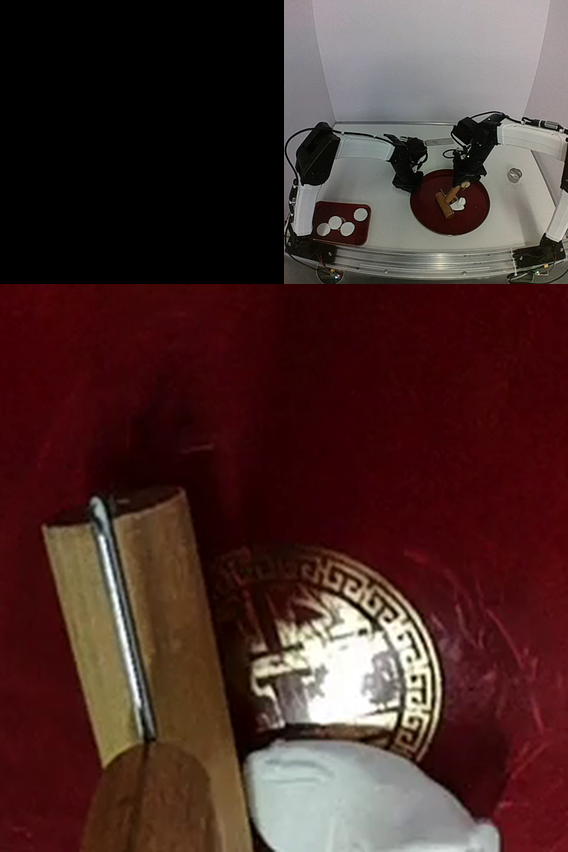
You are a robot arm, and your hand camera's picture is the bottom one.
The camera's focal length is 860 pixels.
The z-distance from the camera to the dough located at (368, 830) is 18.3 cm.
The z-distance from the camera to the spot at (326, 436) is 18.4 cm.
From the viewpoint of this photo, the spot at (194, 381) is 18.5 cm away.
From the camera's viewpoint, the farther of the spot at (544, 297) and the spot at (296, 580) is the spot at (296, 580).
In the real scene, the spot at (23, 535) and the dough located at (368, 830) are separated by 10.8 cm, point to point.
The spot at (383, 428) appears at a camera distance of 18.2 cm.
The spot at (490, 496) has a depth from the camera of 18.1 cm.
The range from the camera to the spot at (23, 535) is 20.3 cm.
